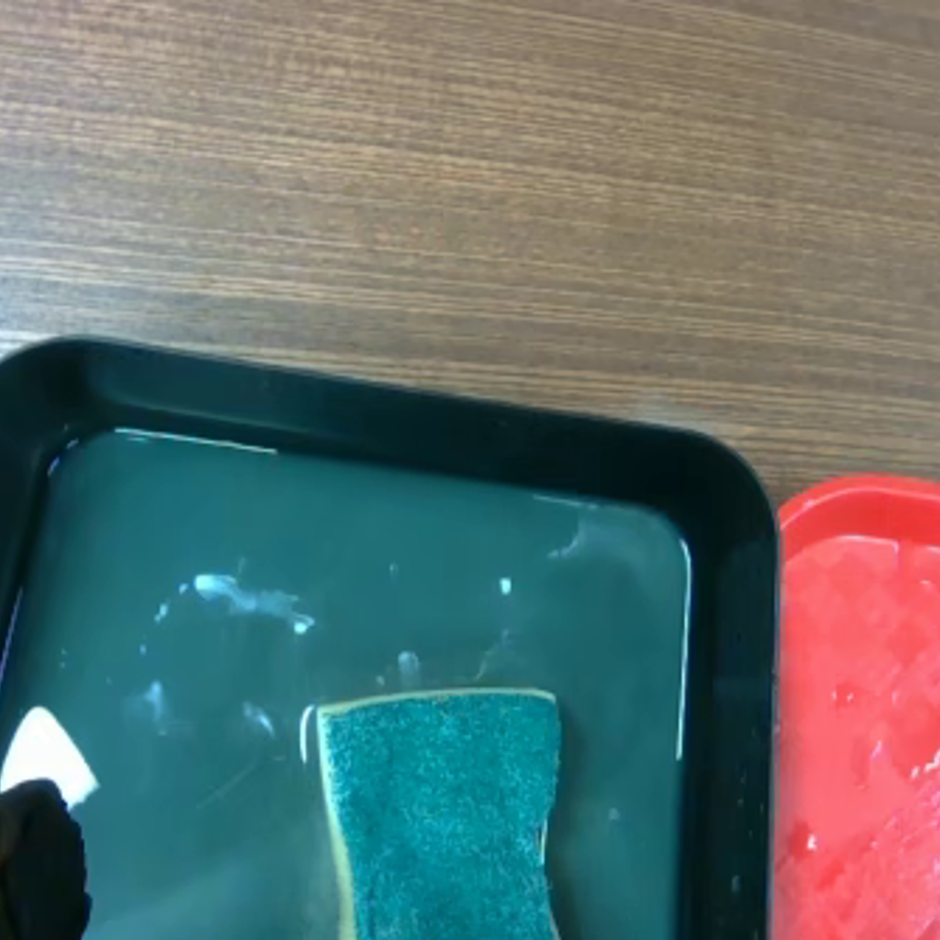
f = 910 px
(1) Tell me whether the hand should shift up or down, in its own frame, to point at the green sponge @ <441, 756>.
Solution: Down.
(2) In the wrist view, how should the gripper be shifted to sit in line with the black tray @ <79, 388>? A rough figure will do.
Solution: Left: 0.11 metres / up: 0.00 metres.
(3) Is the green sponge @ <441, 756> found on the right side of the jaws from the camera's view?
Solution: No.
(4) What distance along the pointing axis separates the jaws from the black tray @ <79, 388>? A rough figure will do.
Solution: 0.13 metres.
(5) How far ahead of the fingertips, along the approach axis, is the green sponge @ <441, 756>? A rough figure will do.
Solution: 0.09 metres.
